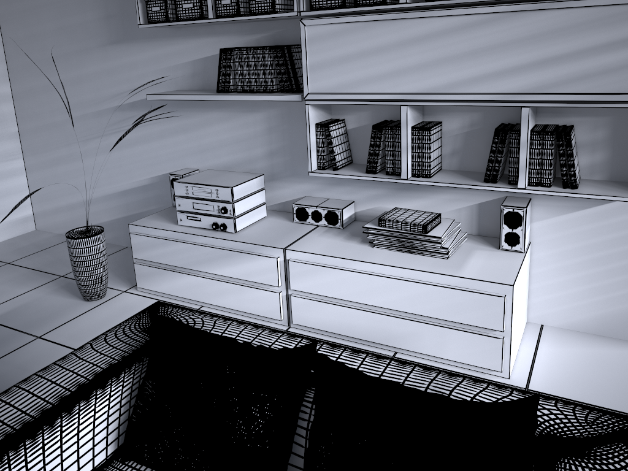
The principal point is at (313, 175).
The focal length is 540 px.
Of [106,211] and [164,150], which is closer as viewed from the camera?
[164,150]

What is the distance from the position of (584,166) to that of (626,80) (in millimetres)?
528

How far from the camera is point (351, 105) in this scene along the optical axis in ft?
9.97

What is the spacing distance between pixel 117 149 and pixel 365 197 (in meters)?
2.01

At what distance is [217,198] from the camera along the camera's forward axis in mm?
3064

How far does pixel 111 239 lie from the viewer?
431 cm

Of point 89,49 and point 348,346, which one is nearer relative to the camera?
point 348,346

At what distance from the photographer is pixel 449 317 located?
2.43 meters

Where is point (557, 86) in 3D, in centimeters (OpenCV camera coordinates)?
(102, -37, 226)

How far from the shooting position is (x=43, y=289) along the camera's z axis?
3.54 m

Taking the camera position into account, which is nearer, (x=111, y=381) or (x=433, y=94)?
(x=111, y=381)

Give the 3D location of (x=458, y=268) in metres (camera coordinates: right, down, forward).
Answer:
(0.66, 0.43, 2.47)

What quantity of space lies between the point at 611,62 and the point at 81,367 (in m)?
2.21

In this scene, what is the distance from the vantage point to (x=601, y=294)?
2651 millimetres

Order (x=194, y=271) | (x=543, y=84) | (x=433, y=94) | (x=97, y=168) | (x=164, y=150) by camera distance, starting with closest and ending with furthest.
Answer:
(x=543, y=84) < (x=433, y=94) < (x=194, y=271) < (x=164, y=150) < (x=97, y=168)

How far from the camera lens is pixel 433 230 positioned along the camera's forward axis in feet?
8.78

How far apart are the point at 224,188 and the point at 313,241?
58cm

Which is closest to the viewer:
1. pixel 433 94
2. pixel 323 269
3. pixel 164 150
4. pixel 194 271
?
pixel 433 94

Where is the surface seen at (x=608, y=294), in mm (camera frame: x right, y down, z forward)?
(1434, 582, 2636)

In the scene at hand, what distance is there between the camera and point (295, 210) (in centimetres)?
318

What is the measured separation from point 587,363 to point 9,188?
4.39 metres

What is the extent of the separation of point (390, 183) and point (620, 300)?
1265 millimetres

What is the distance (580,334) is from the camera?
272cm
